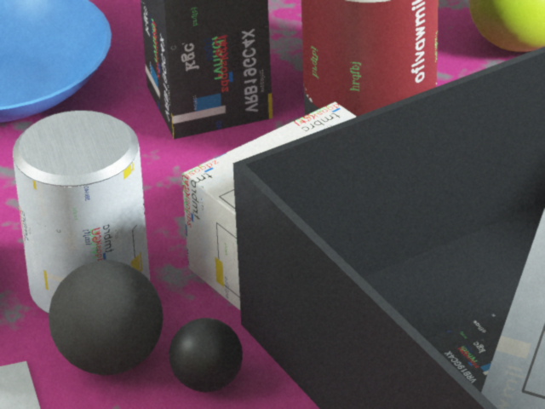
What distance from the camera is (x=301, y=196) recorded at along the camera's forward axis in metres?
1.298

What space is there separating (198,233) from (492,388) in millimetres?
228

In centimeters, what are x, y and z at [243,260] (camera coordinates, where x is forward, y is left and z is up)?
(129.7, 1.7, -3.3)

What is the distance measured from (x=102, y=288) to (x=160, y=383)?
0.235 ft

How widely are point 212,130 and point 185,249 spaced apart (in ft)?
0.422

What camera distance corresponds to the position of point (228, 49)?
4.801 feet

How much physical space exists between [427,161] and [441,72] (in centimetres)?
22.0

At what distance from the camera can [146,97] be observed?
1533 mm

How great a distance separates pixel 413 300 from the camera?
134.3 centimetres

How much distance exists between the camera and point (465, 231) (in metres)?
1.390

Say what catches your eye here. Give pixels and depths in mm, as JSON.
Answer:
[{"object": "can", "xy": [78, 198], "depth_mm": 1279}]

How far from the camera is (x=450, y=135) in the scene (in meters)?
1.338

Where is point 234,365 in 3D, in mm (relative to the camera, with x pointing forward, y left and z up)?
(1268, 22, -92)

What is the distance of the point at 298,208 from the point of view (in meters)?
1.302

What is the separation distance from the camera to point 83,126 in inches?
51.74

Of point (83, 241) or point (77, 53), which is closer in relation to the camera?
point (83, 241)

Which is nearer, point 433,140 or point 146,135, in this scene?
point 433,140
